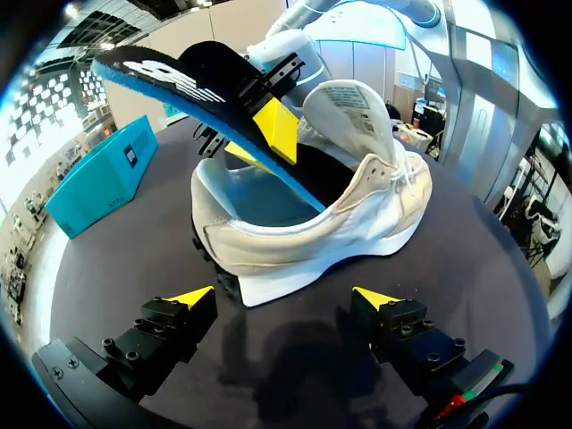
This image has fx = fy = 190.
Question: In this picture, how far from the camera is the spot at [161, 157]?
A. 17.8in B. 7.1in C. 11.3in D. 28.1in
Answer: A

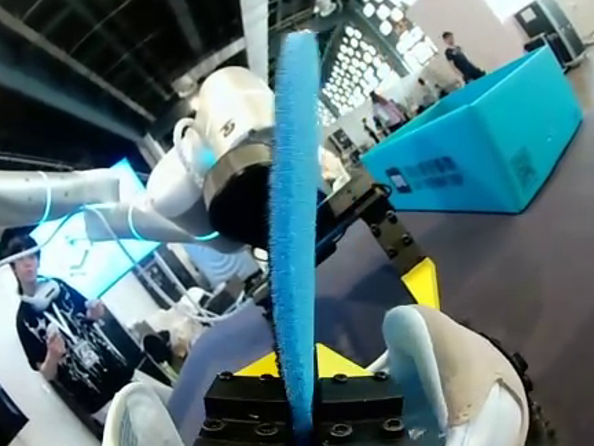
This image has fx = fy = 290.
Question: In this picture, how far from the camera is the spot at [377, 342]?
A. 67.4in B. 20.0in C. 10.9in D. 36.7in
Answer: C

